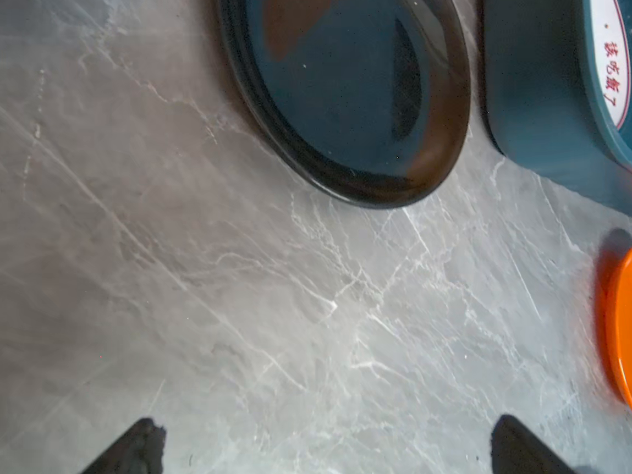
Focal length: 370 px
<question>Look at the plastic bin @ x=559, y=120: is the black plate @ x=335, y=10 to its left or its right in the photo?</question>
<answer>Left</answer>
<question>Against the plastic bin @ x=559, y=120, is the black plate @ x=335, y=10 down or up in the picture?</question>
<answer>Up</answer>
